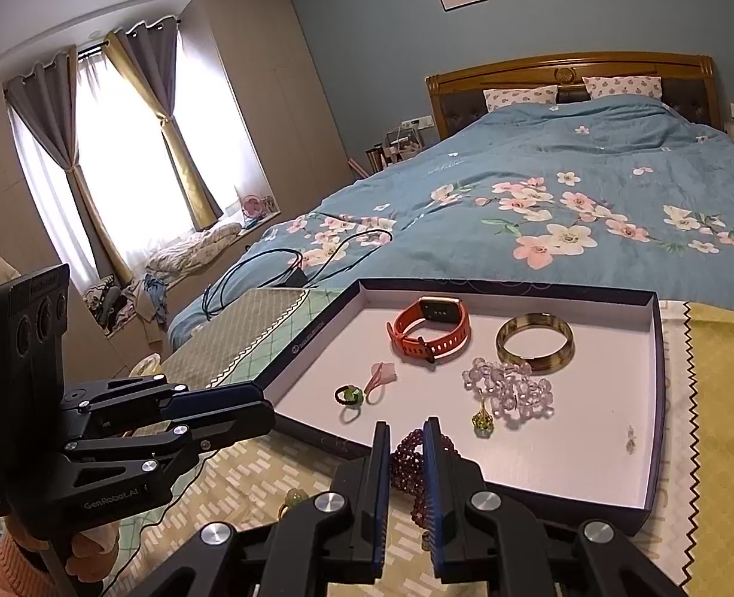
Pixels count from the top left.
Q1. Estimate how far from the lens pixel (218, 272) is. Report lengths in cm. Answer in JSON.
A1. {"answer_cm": 220.0}

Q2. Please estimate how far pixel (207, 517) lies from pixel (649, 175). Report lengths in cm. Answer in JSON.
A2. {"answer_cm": 115.6}

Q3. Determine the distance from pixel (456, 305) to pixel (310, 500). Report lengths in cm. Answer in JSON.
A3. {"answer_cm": 25.2}

